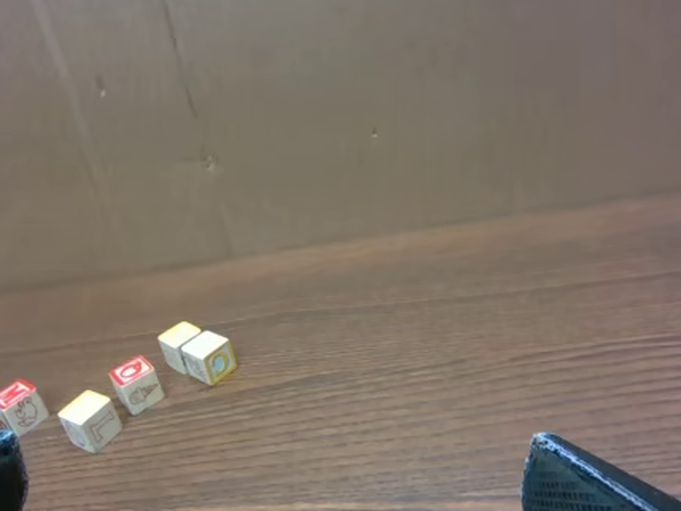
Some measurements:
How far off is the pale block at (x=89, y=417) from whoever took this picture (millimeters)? 377 millimeters
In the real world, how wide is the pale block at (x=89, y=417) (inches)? 1.7 inches
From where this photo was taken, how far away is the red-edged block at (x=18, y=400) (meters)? 0.418 meters
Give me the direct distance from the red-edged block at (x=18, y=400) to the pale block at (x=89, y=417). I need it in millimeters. 83 millimeters
